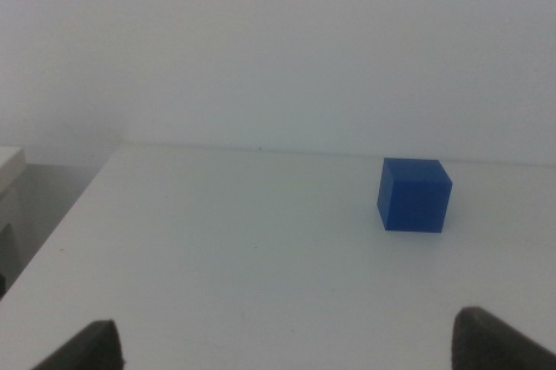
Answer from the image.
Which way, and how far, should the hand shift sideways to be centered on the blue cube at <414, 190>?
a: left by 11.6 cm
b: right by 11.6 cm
b
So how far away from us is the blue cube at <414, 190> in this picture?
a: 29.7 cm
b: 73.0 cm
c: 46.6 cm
c
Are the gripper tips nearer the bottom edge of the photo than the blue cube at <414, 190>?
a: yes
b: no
a
